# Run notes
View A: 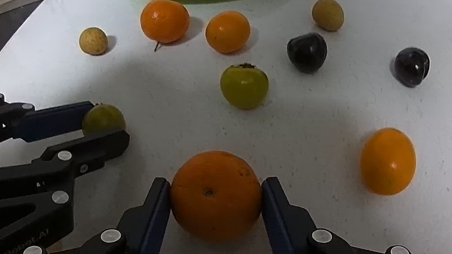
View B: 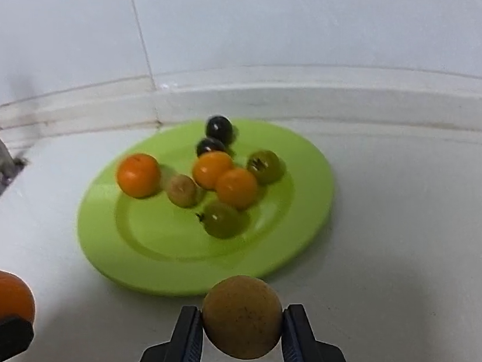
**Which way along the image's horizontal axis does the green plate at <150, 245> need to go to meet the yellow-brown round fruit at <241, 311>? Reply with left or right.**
Right

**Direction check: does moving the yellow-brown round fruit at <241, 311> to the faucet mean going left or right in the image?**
Left

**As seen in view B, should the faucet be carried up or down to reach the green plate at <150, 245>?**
Down

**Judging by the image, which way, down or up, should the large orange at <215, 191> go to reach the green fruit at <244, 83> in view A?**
Up

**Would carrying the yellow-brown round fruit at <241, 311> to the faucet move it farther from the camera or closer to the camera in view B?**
Farther

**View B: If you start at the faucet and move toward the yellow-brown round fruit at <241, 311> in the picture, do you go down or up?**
Down

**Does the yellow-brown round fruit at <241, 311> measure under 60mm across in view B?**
Yes

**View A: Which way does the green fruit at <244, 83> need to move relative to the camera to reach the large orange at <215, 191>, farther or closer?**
Closer

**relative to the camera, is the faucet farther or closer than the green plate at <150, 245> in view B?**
Farther

